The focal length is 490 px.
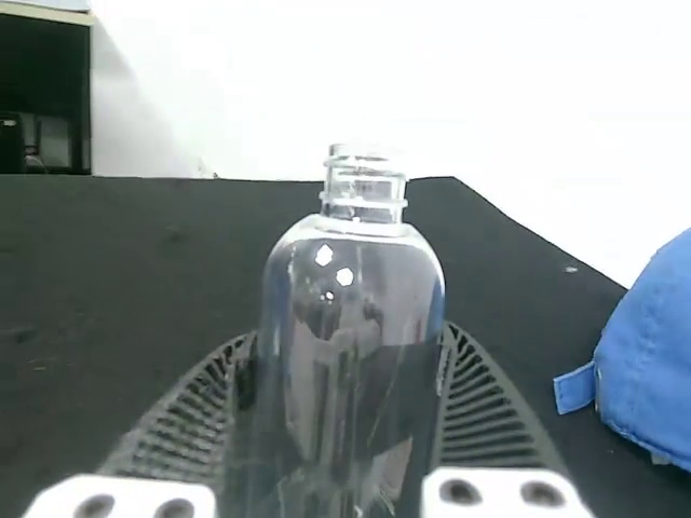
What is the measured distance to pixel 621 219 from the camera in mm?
408

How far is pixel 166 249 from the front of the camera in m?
0.283

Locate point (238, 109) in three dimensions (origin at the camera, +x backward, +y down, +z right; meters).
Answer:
(-1.200, -0.353, -0.246)

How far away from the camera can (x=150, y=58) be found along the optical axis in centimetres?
150.2

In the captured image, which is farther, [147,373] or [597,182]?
[597,182]

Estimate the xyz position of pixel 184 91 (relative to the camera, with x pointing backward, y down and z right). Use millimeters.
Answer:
(-1585, -524, -499)

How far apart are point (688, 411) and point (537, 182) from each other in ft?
1.024

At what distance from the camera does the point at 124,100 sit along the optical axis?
5.090 feet

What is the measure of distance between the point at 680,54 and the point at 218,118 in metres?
1.146

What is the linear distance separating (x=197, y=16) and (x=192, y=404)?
1.479 meters

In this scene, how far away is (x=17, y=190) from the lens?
1.001ft

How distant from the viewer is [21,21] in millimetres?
1302

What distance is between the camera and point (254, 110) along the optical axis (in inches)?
43.65

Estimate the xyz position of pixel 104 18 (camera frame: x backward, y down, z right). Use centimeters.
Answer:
(-142.9, -68.3, -68.2)

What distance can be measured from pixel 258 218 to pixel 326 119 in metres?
0.529

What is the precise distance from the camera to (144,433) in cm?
9.0

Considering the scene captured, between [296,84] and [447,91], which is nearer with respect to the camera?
[447,91]

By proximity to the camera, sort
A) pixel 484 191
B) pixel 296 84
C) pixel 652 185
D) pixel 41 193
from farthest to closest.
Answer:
pixel 296 84
pixel 484 191
pixel 652 185
pixel 41 193

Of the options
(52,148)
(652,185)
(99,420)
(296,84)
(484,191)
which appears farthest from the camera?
(52,148)

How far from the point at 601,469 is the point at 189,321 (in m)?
0.195

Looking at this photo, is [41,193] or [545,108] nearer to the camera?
[41,193]

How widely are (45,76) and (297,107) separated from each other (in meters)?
0.938

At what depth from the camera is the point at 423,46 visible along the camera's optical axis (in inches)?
24.11
